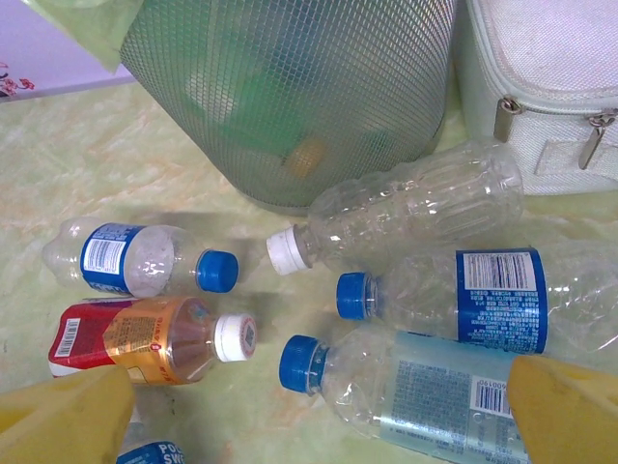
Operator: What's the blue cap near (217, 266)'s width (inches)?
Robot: The real-world width of the blue cap near (217, 266) is close to 1.2 inches.
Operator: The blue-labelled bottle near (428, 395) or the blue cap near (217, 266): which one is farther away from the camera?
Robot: Between the blue cap near (217, 266) and the blue-labelled bottle near (428, 395), the one that lies farther from the camera is the blue cap.
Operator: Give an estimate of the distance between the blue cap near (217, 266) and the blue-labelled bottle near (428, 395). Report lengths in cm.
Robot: A straight line from the blue cap near (217, 266) to the blue-labelled bottle near (428, 395) would be 15.9 centimeters long.
